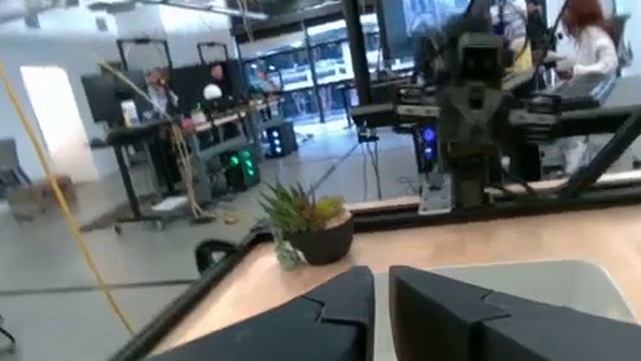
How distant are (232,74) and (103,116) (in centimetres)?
136.0

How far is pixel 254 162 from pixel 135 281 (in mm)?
2065

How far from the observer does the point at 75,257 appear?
4.07 m

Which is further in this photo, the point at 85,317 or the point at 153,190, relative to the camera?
the point at 153,190

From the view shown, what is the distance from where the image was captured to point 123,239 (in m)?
4.31

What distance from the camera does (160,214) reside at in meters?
4.43

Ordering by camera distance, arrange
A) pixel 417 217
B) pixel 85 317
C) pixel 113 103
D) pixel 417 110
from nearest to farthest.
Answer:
pixel 417 110
pixel 417 217
pixel 85 317
pixel 113 103

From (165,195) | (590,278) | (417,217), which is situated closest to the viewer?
(590,278)

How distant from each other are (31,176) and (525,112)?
18.853 feet

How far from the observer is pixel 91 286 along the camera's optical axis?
130.25 inches

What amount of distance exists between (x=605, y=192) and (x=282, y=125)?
446.4 centimetres

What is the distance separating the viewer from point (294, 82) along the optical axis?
5029 mm

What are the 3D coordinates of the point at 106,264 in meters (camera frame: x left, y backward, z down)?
(1.673, -3.712, 0.663)

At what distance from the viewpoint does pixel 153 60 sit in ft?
16.51

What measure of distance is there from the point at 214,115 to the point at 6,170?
232.3cm

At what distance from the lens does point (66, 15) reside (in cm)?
483.3

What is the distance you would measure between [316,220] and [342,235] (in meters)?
0.04

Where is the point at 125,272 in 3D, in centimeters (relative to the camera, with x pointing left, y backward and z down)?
(142.6, -347.1, 67.4)

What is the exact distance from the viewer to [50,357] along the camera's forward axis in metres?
2.45

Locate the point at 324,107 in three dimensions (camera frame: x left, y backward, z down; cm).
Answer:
(-4.9, -504.6, -75.8)

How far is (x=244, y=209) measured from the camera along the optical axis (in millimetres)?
4390

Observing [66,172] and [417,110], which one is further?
[66,172]

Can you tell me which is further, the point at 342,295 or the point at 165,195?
the point at 165,195
